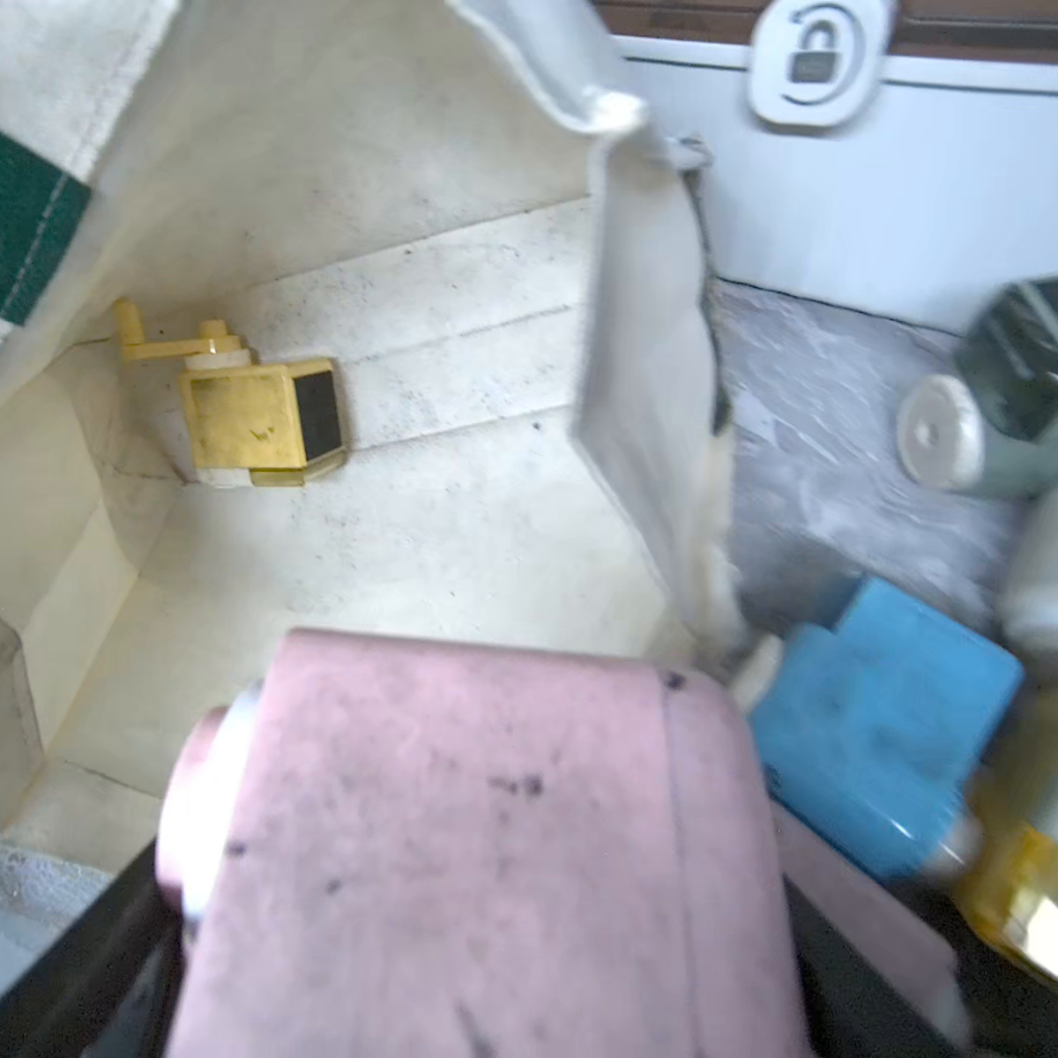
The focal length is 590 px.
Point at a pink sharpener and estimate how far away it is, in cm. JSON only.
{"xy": [478, 852], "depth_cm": 6.1}
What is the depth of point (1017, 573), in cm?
23.5
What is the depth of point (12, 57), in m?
0.123
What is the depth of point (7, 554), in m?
0.216
